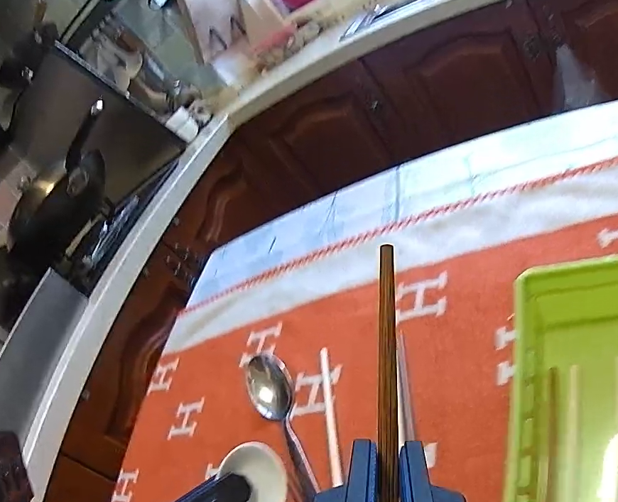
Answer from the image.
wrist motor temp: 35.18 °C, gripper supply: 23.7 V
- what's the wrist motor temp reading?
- The wrist motor temp reads 35.18 °C.
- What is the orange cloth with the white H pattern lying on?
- the table
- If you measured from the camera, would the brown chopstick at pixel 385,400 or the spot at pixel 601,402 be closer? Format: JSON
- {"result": "brown chopstick at pixel 385,400"}
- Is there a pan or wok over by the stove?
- Yes, there's a dark wok at the left by the stove.
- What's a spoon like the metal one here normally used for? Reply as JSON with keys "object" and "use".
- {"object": "spoon", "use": "scooping, stirring and eating food"}
